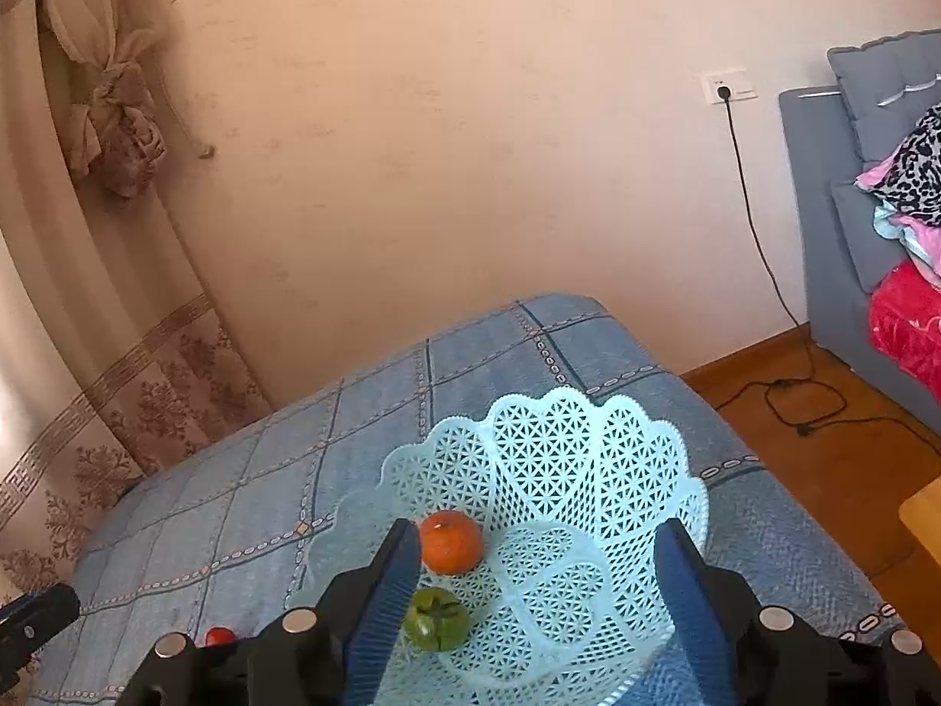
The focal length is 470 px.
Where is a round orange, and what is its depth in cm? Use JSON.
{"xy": [452, 542], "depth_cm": 24.8}
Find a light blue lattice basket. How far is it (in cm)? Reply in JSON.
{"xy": [566, 483], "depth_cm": 27.3}
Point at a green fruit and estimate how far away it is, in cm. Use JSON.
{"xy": [439, 621], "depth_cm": 20.8}
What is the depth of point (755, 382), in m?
1.41
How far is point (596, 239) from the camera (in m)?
1.18
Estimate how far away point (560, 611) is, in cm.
21.5
